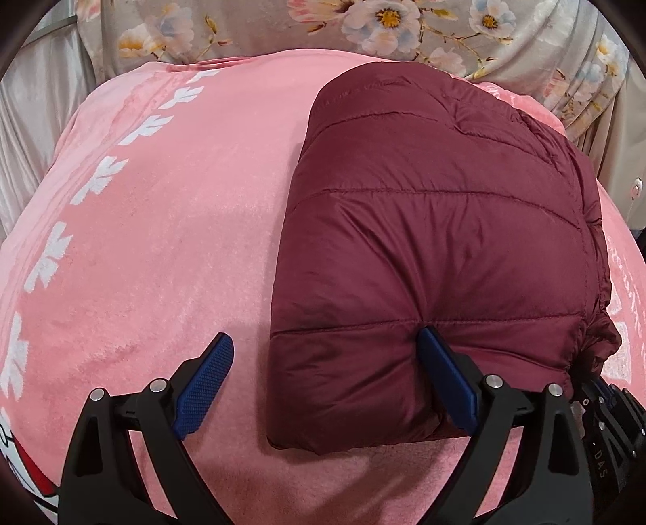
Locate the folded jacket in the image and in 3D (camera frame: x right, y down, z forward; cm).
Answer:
[436,250], at (5.1, -0.5, 10.3)

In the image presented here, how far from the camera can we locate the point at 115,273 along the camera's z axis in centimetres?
16.0

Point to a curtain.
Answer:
(403, 32)

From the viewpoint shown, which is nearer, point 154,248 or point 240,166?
point 154,248

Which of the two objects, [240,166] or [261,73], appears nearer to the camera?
[240,166]

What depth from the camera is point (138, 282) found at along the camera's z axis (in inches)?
6.19

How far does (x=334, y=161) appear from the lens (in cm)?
12.4

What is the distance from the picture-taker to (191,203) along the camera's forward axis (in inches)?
8.08

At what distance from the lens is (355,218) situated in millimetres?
107

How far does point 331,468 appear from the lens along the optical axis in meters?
0.10

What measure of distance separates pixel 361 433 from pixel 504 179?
149mm

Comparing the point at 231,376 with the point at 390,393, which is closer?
the point at 390,393

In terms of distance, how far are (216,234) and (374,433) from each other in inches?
6.81

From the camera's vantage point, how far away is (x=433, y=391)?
89 millimetres

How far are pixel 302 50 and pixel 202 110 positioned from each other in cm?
36.8

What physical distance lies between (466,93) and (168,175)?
0.32 meters

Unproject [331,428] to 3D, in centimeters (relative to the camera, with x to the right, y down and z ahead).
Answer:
(0.3, 6.5, 8.1)

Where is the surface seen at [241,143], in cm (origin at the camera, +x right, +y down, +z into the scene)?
(-10.0, -14.6, 26.8)

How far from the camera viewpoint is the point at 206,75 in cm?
46.0

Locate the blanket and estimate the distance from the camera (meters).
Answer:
[161,242], 0.179 meters
